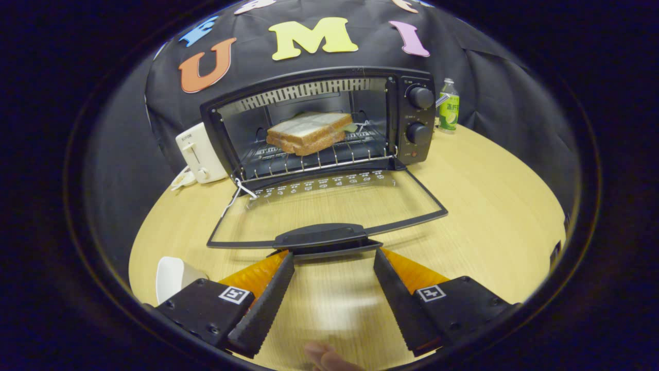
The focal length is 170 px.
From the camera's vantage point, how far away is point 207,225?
0.665 ft

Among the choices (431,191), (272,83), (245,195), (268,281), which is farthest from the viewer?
(245,195)

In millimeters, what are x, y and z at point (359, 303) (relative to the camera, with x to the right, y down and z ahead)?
(21, 112, 106)

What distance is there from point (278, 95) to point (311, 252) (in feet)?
0.684

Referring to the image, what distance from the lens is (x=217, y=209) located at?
0.779ft

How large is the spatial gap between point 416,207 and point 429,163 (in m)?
0.151

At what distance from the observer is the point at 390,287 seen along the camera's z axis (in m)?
0.091

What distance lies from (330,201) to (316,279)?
0.399 ft

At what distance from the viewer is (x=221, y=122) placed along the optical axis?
17.5 cm

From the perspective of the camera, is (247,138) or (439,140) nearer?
(247,138)

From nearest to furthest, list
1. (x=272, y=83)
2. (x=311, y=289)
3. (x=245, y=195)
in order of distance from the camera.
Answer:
1. (x=311, y=289)
2. (x=272, y=83)
3. (x=245, y=195)

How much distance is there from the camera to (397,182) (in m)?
0.242

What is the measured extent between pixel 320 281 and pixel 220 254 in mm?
135

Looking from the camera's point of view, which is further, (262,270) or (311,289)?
(311,289)

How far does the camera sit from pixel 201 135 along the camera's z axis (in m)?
0.238

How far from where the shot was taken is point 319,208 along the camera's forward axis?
21.6 centimetres

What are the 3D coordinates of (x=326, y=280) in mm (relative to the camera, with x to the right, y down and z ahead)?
(-7, 98, 130)

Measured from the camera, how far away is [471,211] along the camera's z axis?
0.550 feet

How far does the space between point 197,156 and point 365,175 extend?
0.358 m

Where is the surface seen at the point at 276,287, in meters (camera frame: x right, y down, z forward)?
(-0.039, 0.077, 0.088)

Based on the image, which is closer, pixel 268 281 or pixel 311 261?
pixel 268 281

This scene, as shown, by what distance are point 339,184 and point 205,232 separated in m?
0.235

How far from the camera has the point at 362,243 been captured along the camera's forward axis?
13.7 centimetres
